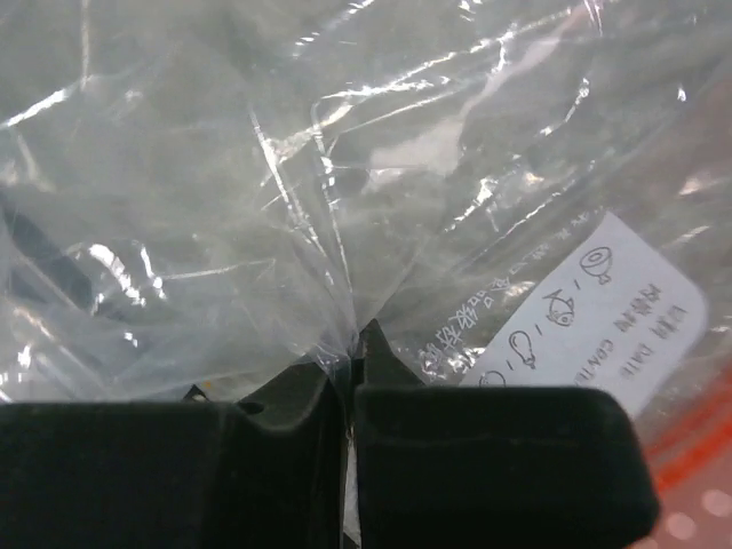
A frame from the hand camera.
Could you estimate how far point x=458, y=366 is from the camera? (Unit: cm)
About 16.4 centimeters from the camera.

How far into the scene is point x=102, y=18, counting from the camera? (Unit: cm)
About 13.8 centimeters.

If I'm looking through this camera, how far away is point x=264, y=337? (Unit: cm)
16.7 centimeters.

